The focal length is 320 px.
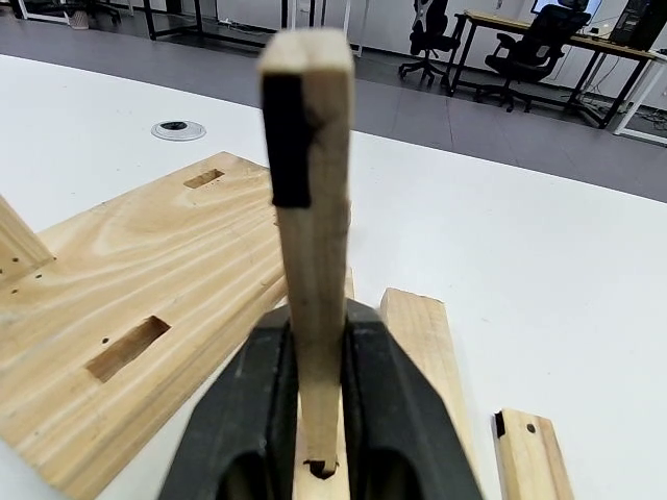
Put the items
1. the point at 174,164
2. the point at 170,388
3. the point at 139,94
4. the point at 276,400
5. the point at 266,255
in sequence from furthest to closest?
the point at 139,94, the point at 174,164, the point at 266,255, the point at 170,388, the point at 276,400

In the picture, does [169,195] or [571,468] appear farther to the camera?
[169,195]

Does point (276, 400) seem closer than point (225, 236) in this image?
Yes

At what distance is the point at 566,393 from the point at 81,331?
0.250 meters

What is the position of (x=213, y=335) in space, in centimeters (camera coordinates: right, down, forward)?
(-5.4, 2.8, 14.8)

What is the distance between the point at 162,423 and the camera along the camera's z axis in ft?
0.451

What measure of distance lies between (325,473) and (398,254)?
167 millimetres

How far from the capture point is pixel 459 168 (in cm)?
36.4

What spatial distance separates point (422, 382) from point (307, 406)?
0.136 ft

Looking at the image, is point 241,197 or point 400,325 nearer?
point 400,325

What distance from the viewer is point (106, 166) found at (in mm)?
292

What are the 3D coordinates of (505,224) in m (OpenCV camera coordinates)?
(0.164, -0.047, 0.293)

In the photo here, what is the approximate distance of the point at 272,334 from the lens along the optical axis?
0.075 m

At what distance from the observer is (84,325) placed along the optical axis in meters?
0.143

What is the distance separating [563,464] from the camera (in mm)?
144

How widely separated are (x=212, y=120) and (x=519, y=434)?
0.428 m

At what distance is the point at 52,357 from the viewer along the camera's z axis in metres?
0.130

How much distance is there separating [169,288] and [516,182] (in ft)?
1.193

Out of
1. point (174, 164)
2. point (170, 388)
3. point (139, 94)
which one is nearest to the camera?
point (170, 388)

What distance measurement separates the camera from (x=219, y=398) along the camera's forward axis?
6.1 cm

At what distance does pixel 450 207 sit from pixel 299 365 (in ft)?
0.896

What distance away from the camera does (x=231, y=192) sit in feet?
0.764

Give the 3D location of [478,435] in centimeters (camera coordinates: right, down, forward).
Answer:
(7.5, 8.0, 15.8)
